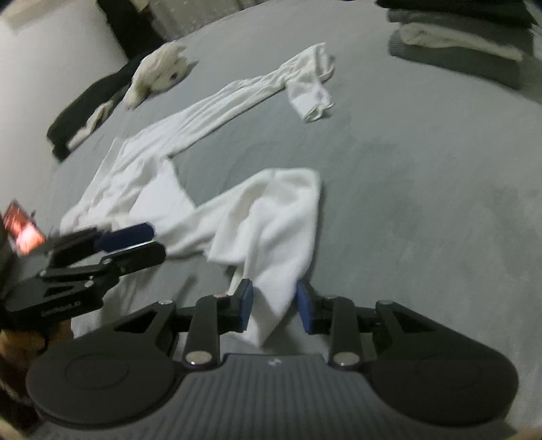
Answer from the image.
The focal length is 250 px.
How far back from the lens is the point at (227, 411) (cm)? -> about 3.8 cm
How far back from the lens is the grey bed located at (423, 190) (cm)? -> about 16.5 cm
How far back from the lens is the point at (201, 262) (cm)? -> about 21.1 cm
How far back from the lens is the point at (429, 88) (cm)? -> about 21.7 cm
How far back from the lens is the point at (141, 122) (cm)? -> about 49.7 cm
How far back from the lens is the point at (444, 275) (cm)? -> about 13.1 cm
